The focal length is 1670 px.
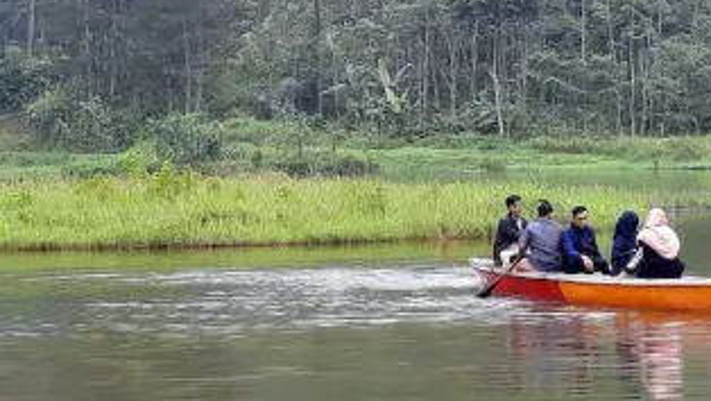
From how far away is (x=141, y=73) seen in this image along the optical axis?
6923 cm

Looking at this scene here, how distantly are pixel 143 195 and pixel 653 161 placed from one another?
3246cm

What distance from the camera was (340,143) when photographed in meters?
65.3

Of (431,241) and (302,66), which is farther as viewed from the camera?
(302,66)

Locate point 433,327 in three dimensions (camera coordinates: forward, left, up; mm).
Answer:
(18132, -845, -1370)

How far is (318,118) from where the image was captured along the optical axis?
69.4m

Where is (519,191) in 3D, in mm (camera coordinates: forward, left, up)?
(33383, -3279, 183)

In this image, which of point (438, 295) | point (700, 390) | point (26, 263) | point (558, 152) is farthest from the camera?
point (558, 152)

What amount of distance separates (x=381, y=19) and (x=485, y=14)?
7.41 m

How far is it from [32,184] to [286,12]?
43.3 m

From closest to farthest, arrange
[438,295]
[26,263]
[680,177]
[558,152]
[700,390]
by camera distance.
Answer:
1. [700,390]
2. [438,295]
3. [26,263]
4. [680,177]
5. [558,152]

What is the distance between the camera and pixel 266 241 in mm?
28427

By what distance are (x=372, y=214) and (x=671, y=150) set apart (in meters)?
33.3

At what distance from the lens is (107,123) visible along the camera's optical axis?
67.4 metres

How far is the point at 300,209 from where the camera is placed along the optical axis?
97.5ft

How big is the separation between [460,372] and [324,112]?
5723cm

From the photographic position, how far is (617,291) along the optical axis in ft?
63.0

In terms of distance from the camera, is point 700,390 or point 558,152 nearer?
point 700,390

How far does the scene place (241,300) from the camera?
67.8 feet

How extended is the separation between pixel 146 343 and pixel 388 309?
139 inches

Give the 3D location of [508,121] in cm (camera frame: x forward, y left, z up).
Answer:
(6816, -624, 324)

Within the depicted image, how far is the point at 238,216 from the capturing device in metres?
29.2

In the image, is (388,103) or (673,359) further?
(388,103)
